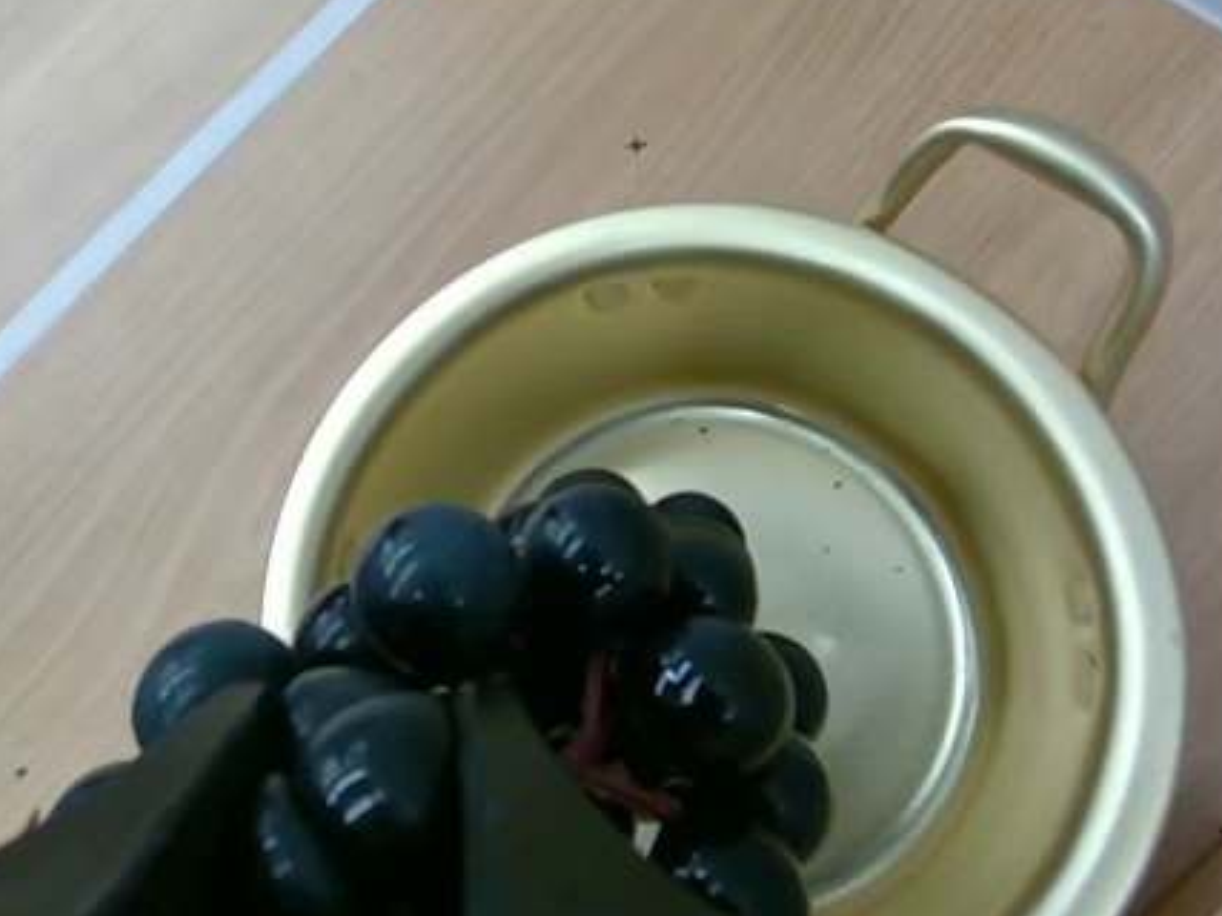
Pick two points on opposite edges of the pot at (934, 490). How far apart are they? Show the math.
Actual size: about 14.6 cm
Edge pixels: (494, 260), (1180, 708)
Apparent size = sqrt((1180 - 494)^2 + (708 - 260)^2) = 819 px
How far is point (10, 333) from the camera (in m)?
0.340
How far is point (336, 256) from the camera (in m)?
0.321
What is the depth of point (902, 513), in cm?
26.2
